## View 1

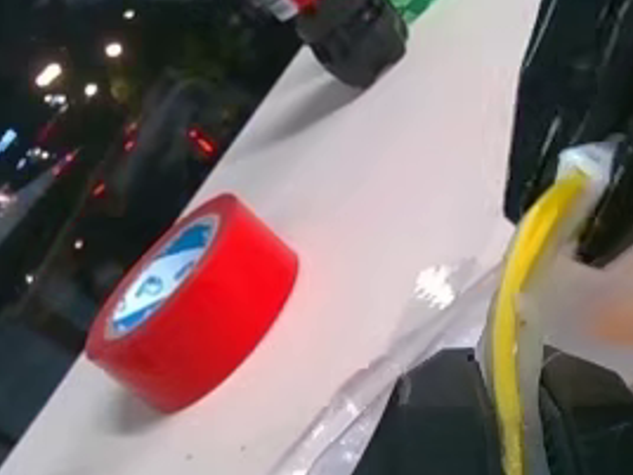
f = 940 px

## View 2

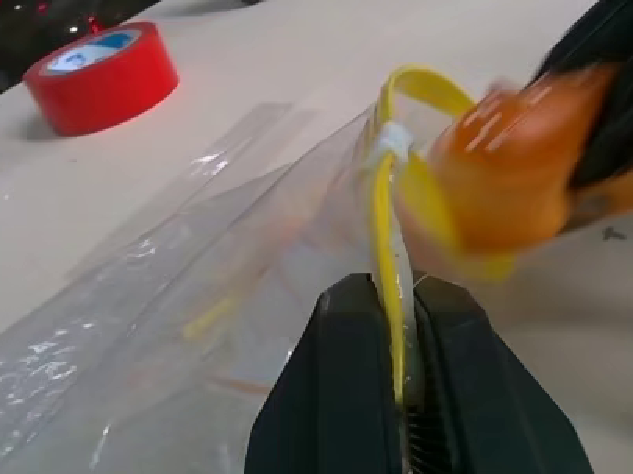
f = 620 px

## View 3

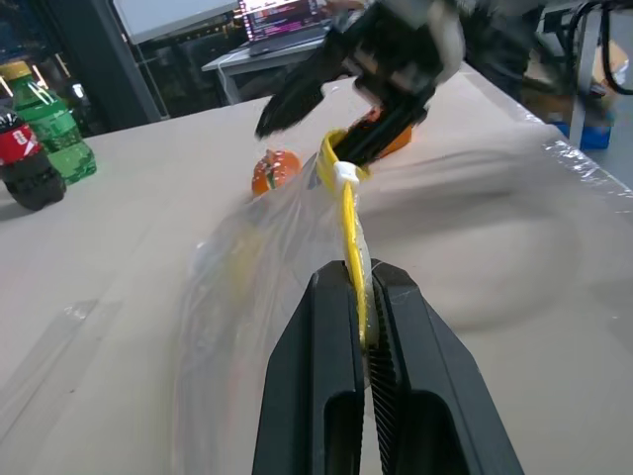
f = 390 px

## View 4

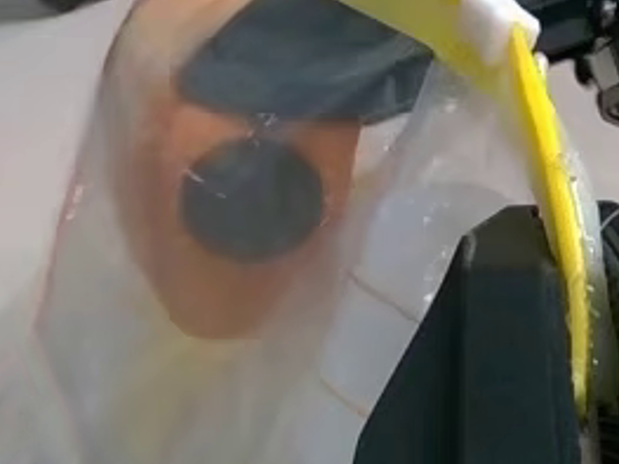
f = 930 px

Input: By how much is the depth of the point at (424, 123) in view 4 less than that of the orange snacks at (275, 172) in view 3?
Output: 194 mm
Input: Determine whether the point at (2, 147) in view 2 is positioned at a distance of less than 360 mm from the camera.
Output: no
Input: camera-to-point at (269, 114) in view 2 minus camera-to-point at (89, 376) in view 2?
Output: 155 mm
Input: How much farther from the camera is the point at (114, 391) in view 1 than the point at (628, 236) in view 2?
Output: 342 mm
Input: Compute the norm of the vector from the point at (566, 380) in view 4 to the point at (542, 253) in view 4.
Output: 15 mm
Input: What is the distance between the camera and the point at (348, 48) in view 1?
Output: 575 mm
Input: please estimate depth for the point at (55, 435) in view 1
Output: 565 mm
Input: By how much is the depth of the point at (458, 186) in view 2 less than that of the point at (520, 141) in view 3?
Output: 192 mm
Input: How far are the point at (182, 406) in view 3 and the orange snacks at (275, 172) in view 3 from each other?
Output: 194 mm
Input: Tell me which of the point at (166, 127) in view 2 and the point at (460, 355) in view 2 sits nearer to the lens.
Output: the point at (460, 355) in view 2
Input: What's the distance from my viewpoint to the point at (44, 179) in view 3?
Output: 463 mm
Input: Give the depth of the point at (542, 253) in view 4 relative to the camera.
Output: 79 mm
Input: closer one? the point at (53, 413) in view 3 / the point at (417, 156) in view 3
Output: the point at (53, 413) in view 3
